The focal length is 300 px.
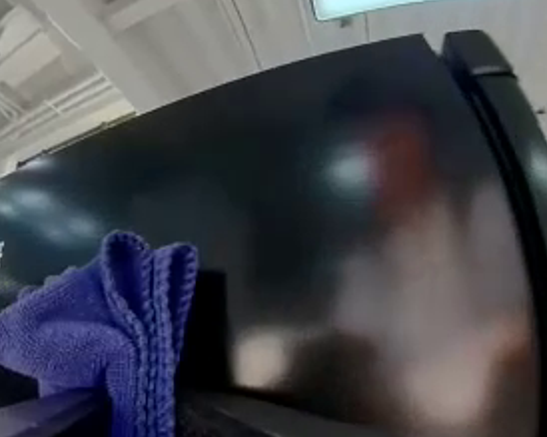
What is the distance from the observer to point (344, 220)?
11.4 centimetres

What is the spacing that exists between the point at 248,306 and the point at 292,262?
0.86 inches

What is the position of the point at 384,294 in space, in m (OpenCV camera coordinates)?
(0.036, 0.023, 0.101)

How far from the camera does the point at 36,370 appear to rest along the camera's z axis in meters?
0.069

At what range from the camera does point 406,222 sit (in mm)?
109

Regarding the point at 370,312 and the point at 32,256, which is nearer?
the point at 370,312

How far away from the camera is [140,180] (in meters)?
0.143

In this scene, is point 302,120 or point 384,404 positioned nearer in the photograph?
point 384,404

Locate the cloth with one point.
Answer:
[122, 382]

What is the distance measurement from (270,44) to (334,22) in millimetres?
425

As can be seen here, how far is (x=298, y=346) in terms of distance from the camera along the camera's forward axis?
3.91 inches

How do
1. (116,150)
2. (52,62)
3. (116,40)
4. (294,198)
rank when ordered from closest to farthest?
(294,198) → (116,150) → (116,40) → (52,62)

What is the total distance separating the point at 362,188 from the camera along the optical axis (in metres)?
0.117

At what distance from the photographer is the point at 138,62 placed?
1633mm

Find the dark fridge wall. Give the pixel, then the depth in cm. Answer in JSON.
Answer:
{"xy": [370, 260], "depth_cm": 10.7}

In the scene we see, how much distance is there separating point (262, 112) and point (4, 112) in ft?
23.138

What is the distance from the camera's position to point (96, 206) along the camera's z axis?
143 millimetres

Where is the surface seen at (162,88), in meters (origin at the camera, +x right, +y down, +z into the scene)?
(-0.698, -0.913, 1.906)

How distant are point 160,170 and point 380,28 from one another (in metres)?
2.295
